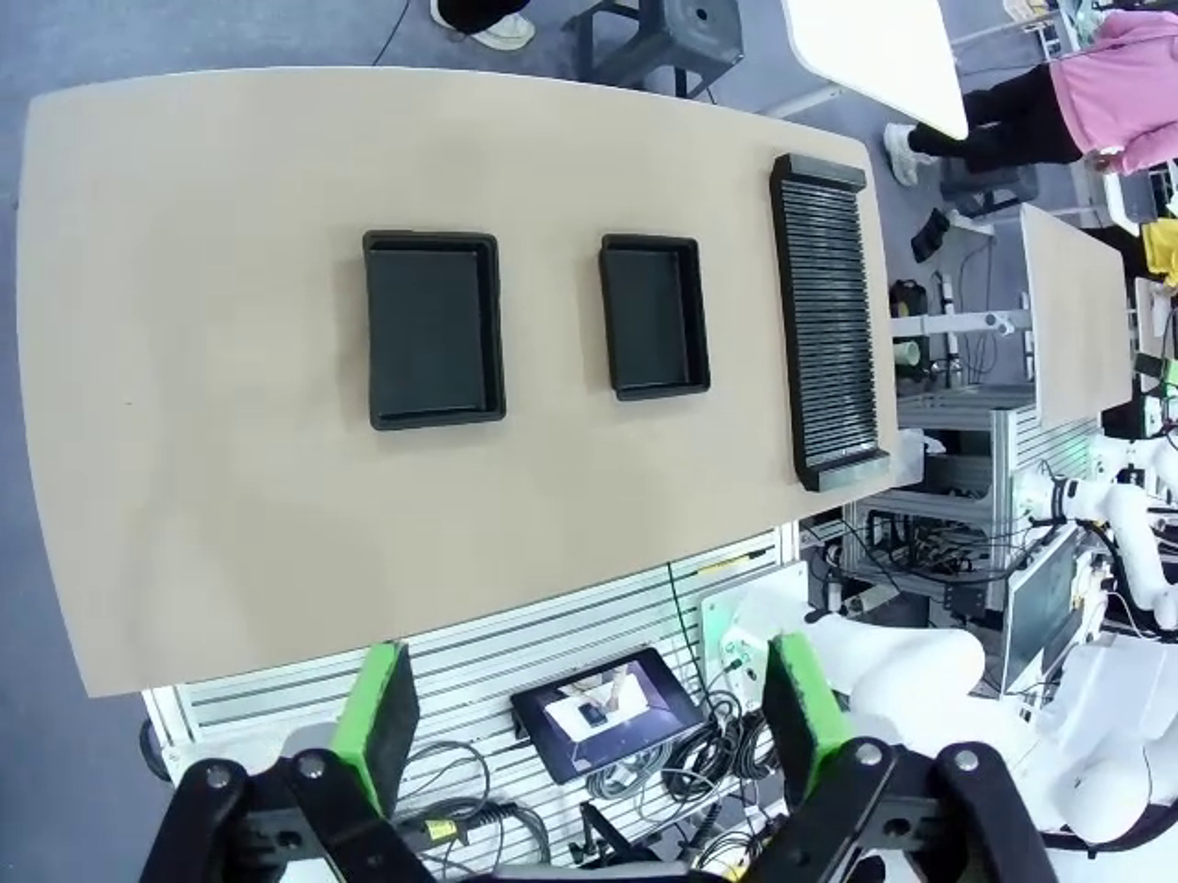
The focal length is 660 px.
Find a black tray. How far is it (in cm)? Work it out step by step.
Location: (435, 354)
Edges: (430, 233), (438, 426)
Span in pixels = √((438 − 430)² + (426 − 233)²) = 193 px
True span ≈ 19.2 cm
Depth = focal length × true span / span in pixels = 660 × 19.2 / 193 = 65.7 cm
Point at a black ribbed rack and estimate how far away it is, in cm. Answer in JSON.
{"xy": [812, 192], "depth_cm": 88.7}
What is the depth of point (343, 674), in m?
0.750
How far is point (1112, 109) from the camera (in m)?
1.560
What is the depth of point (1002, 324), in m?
1.578
